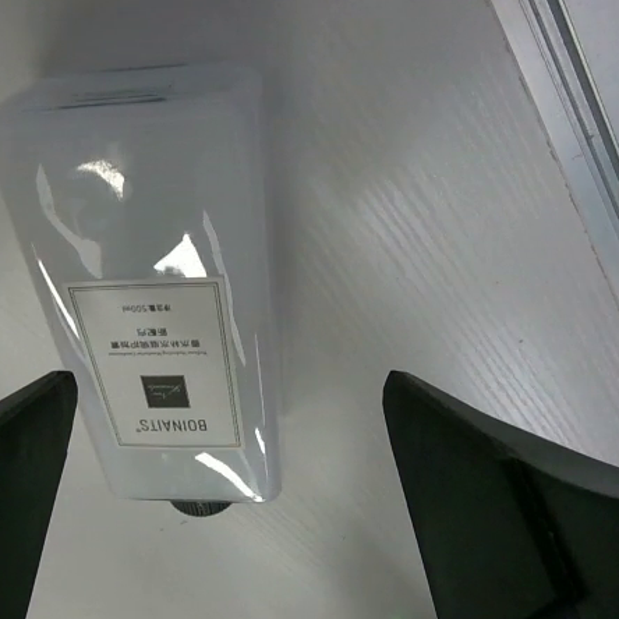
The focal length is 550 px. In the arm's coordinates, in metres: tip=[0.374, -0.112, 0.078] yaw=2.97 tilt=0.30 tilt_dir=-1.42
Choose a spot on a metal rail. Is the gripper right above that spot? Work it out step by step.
Metal rail: pixel (605, 128)
Spot straight below the gripper: (235, 336)
Gap right in the picture ~ 0.112 m
Gap up in the picture ~ 0.053 m
Picture right, in the arm's axes = (cos(yaw), sin(yaw)) = (cos(2.97), sin(2.97)) = (-0.985, 0.171)
Picture up, in the arm's axes = (-sin(yaw), cos(yaw)) = (-0.171, -0.985)
Move = gap right * picture right + gap up * picture up = 0.112 * (-0.985, 0.171) + 0.053 * (-0.171, -0.985) = (-0.119, -0.033) m
New position = tip + move = (0.374, -0.112) + (-0.119, -0.033) = (0.255, -0.145) m
Distance to move = sqrt((-0.119)**2 + (-0.033)**2) = 0.123 m
Lined up (within 0.02 m)? 0.123 >= 0.02, so no
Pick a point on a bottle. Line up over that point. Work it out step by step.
Bottle: pixel (148, 324)
Spot straight below the gripper: (235, 336)
Gap right in the picture ~ -0.026 m
Gap up in the picture ~ 0.005 m
Picture right, in the arm's axes = (cos(yaw), sin(yaw)) = (cos(2.97), sin(2.97)) = (-0.985, 0.171)
Picture up, in the arm's axes = (-sin(yaw), cos(yaw)) = (-0.171, -0.985)
Move = gap right * picture right + gap up * picture up = -0.026 * (-0.985, 0.171) + 0.005 * (-0.171, -0.985) = (0.025, -0.009) m
New position = tip + move = (0.374, -0.112) + (0.025, -0.009) = (0.399, -0.121) m
Distance to move = sqrt(0.025**2 + (-0.009)**2) = 0.027 m
Lined up before the move (within 0.02 m)? 0.027 >= 0.02, so no
